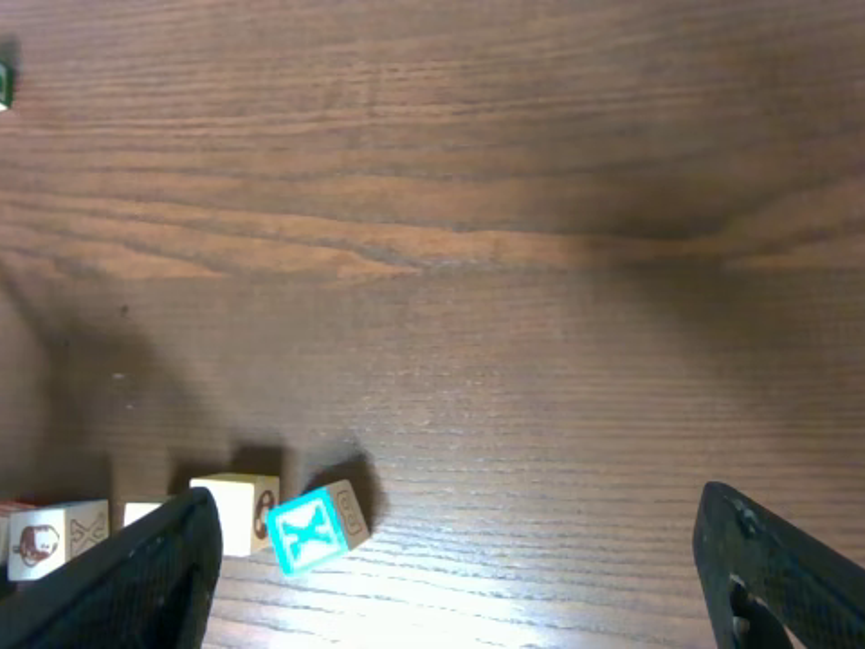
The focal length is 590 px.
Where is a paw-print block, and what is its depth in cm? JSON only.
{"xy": [318, 525], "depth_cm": 24.0}
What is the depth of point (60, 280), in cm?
31.8
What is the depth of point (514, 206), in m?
0.283
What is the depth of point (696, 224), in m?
0.267
